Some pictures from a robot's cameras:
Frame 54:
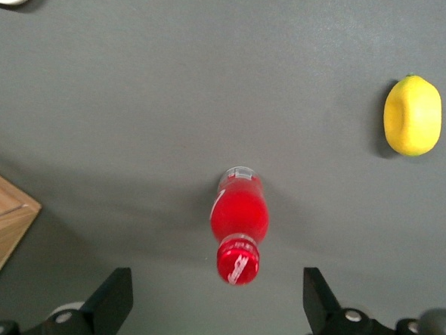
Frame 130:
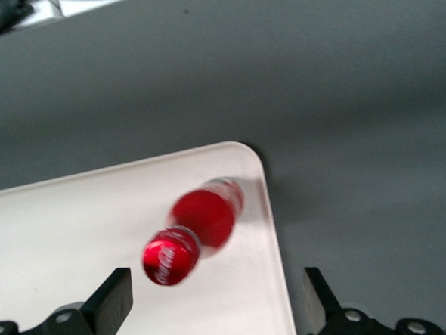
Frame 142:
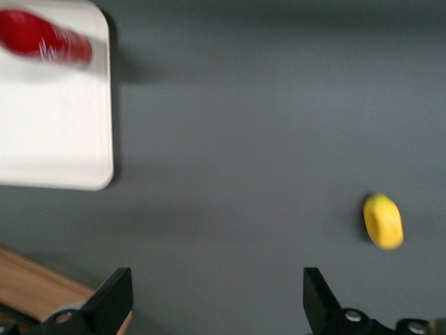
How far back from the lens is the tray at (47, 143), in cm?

About 45.4 cm.

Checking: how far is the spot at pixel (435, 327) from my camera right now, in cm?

About 9.0 cm.

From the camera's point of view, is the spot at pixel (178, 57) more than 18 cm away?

Yep.

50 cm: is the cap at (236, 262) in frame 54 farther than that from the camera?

Nope.

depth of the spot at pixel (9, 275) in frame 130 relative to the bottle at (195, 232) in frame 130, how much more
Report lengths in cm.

About 17.5 cm.

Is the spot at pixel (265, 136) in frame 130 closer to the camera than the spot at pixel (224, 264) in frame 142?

Yep.

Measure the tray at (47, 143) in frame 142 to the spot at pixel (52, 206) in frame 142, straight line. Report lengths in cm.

About 10.5 cm.

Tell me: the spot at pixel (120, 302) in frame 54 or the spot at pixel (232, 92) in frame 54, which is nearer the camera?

The spot at pixel (120, 302) in frame 54.

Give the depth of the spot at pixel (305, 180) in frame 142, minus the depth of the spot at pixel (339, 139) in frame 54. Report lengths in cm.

11.8 cm.

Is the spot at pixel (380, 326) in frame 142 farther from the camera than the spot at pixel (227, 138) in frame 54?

Nope.

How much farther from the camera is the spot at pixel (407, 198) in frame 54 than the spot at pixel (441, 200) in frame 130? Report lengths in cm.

5.2 cm.

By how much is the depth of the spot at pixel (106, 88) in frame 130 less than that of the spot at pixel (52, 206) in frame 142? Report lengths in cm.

14.3 cm.

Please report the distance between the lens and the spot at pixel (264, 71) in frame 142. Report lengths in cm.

About 42.8 cm.

